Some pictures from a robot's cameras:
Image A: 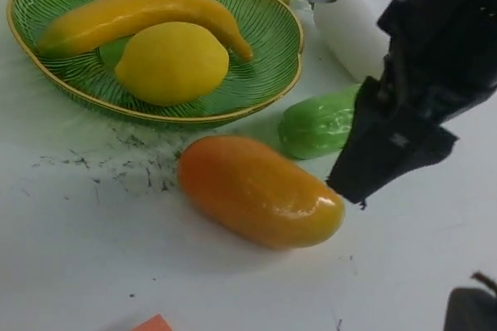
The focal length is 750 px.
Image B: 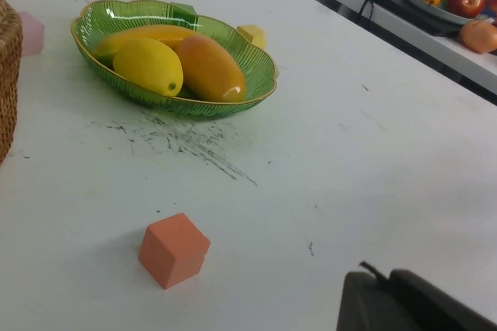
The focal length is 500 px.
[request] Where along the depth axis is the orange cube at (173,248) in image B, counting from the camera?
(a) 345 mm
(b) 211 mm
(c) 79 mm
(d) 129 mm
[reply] a
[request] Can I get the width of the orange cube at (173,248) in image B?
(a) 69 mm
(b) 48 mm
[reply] b
